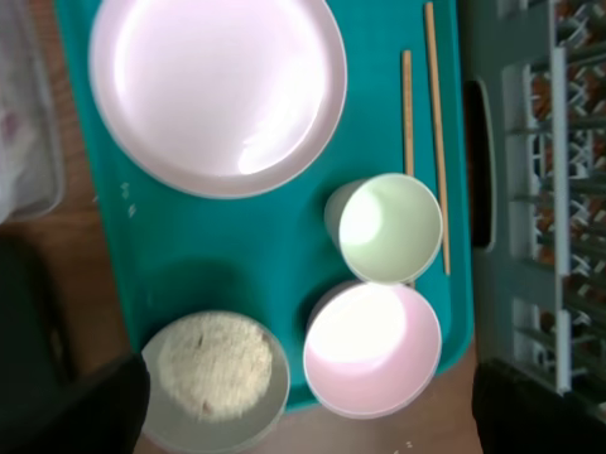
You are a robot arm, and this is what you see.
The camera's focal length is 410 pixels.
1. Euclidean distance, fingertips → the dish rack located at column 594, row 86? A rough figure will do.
0.42 m
